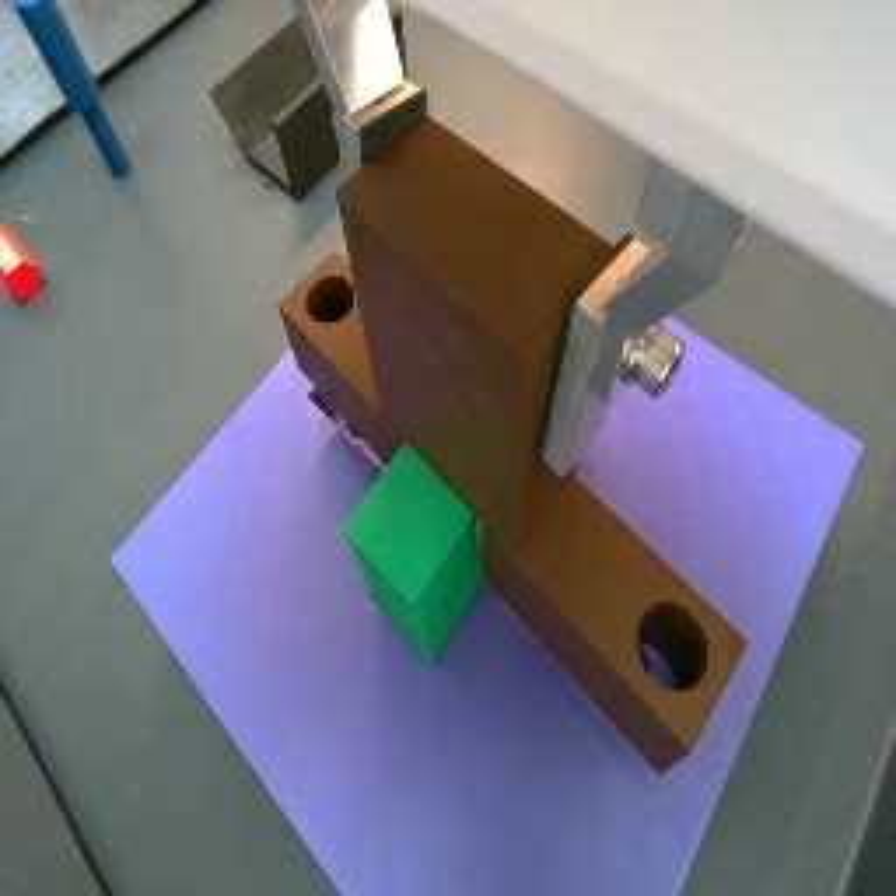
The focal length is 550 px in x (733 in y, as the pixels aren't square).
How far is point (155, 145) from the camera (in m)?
0.439
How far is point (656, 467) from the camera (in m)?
0.233
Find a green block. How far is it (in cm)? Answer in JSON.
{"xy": [418, 547], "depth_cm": 16.9}
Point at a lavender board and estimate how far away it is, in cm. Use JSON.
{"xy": [484, 771], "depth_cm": 19.3}
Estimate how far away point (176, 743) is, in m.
0.258
